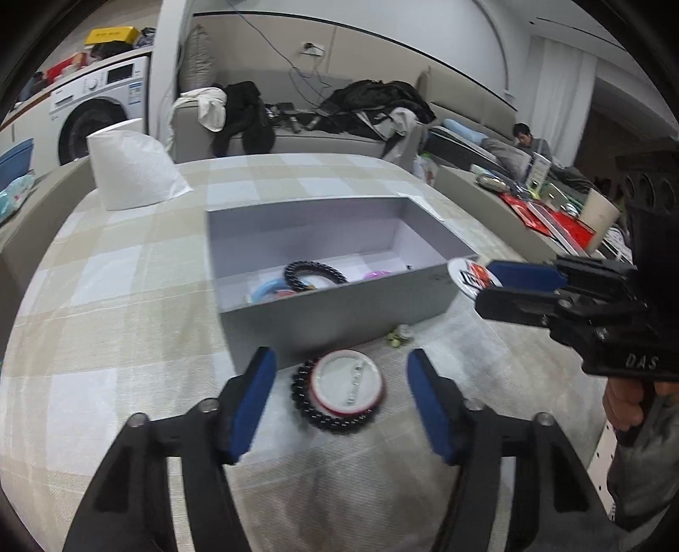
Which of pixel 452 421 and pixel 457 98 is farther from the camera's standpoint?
pixel 457 98

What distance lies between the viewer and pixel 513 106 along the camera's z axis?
209.2 cm

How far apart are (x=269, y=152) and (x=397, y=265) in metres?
1.041

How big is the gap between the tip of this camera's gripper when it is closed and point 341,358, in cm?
2.4

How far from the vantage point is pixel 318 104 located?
131.2 centimetres

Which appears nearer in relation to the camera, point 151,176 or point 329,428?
point 329,428

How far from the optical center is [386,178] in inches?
18.21

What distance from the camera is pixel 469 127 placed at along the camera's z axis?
6.402 ft

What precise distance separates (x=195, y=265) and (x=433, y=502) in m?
0.250

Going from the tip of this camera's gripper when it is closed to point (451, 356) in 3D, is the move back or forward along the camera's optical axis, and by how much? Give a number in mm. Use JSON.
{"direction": "forward", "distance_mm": 52}

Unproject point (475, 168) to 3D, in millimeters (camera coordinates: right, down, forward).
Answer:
(335, -300, 532)

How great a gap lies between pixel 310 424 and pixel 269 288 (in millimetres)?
101

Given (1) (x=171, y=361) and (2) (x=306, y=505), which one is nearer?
(2) (x=306, y=505)

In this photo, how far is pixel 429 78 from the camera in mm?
1536

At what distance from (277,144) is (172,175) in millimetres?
885

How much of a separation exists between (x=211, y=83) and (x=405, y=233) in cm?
147.3

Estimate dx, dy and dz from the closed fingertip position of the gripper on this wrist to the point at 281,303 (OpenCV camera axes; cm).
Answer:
(-2.5, -2.9, -1.8)

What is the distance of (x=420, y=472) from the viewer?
0.383 ft

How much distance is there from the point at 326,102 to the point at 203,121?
0.758 metres

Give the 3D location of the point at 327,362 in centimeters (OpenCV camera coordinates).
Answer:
(-0.7, 4.3, 15.0)

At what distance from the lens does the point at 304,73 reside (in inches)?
48.61

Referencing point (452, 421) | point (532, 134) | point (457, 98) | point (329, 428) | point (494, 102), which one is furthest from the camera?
point (532, 134)

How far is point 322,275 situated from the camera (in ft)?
0.718

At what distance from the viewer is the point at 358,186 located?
40.1 cm

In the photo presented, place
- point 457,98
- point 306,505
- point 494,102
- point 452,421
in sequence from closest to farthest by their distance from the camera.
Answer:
1. point 452,421
2. point 306,505
3. point 457,98
4. point 494,102

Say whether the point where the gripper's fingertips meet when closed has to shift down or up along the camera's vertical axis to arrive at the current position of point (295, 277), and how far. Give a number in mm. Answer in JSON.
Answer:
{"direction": "up", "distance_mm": 44}

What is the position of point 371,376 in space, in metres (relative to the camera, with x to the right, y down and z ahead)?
(0.019, 0.051, 0.147)
